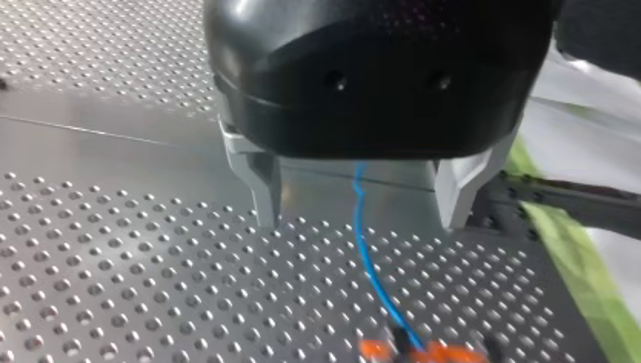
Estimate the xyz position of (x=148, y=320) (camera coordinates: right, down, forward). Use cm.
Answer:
(-10.6, 8.6, 28.8)

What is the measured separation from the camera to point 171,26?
1.965ft

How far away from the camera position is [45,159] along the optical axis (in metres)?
0.374

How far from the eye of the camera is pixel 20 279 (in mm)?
291

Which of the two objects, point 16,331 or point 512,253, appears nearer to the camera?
point 16,331

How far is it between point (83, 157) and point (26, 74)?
0.457 feet

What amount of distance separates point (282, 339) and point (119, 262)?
121 mm

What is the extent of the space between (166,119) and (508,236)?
0.339m

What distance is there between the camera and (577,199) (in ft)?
1.689

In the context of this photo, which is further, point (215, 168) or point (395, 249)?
point (215, 168)

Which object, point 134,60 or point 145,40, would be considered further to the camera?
point 145,40

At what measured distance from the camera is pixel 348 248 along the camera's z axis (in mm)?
373

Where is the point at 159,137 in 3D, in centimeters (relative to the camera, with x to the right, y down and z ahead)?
(-14.6, -4.0, 42.7)

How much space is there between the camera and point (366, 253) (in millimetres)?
373

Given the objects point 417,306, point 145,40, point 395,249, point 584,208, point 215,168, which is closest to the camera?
point 417,306

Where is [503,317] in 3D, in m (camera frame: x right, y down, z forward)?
(0.139, 0.104, 0.353)

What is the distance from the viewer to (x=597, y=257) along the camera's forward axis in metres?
0.428

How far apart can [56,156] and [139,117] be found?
85mm

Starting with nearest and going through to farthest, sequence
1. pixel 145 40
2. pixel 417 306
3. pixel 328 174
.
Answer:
pixel 417 306
pixel 328 174
pixel 145 40

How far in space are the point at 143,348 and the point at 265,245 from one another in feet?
0.372

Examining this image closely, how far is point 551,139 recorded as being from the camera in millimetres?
603

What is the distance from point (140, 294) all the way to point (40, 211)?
4.04 inches

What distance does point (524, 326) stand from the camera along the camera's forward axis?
0.351 m
